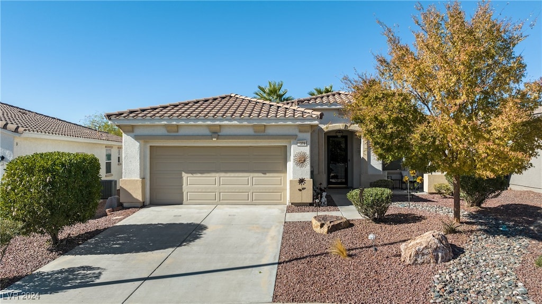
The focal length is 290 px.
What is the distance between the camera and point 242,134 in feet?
34.7

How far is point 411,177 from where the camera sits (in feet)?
46.4

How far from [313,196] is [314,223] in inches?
124

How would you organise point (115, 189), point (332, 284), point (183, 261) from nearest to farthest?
point (332, 284) < point (183, 261) < point (115, 189)

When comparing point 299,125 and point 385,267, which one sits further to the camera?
point 299,125

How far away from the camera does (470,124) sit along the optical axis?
18.4 ft

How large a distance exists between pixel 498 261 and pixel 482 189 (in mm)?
4020

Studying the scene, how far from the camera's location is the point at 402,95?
6.48 metres

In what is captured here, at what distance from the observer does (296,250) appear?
6.23 metres

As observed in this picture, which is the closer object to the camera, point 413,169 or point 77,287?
point 77,287

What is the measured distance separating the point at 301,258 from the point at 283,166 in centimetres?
530

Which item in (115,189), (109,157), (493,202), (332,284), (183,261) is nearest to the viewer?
(332,284)

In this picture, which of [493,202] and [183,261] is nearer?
[183,261]

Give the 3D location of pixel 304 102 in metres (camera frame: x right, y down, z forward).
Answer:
(1.53, -2.30, 13.55)

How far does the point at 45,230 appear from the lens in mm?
6336

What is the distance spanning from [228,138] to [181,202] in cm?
302

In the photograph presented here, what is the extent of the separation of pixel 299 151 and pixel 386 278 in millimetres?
6029

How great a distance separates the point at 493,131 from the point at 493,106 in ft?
3.64

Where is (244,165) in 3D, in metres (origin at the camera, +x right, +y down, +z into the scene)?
(-0.99, 0.51, 10.90)

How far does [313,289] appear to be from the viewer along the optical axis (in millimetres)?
4570

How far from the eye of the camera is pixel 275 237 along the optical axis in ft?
23.7

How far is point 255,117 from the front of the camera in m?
10.3

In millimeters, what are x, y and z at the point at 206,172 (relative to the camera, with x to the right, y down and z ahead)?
(-2423, 771, 10961)
